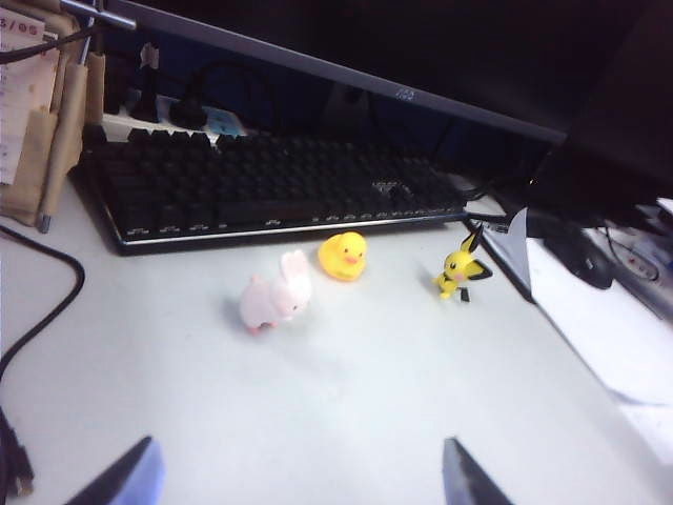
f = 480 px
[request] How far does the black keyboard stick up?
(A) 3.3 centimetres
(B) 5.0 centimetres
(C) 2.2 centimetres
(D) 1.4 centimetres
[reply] B
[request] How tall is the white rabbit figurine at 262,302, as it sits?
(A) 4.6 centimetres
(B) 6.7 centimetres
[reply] B
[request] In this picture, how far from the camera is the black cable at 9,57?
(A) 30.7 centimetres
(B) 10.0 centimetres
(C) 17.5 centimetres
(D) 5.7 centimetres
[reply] A
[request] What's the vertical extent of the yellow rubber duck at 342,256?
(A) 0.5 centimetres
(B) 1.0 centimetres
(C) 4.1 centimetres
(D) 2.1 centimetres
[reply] C
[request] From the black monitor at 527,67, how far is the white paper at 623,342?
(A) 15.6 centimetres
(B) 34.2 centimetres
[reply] B
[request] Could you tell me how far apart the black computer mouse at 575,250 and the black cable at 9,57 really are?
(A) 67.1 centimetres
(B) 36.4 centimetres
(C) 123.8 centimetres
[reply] A
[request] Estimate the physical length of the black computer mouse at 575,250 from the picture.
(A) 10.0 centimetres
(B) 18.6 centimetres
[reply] A
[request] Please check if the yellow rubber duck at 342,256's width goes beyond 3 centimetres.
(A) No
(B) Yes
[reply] B
